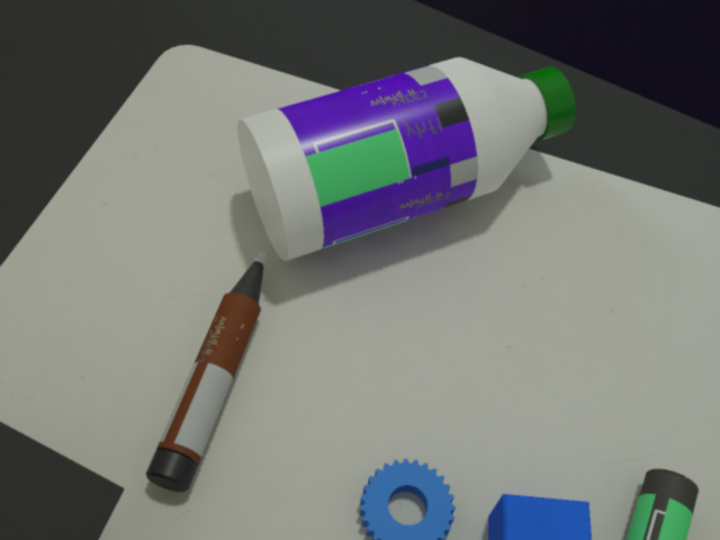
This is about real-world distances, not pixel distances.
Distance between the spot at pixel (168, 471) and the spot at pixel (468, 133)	16.9 centimeters
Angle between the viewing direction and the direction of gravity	32°
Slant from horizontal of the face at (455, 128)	35°
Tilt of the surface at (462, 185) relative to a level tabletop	84°
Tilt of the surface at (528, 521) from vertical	90°
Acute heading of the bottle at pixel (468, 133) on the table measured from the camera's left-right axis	23°
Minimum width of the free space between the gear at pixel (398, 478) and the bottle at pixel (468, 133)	8.8 centimeters
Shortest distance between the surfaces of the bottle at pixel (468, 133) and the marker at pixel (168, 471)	0.5 centimeters
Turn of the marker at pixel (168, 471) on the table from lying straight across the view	74°
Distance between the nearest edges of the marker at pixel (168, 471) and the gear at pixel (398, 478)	5.9 centimeters
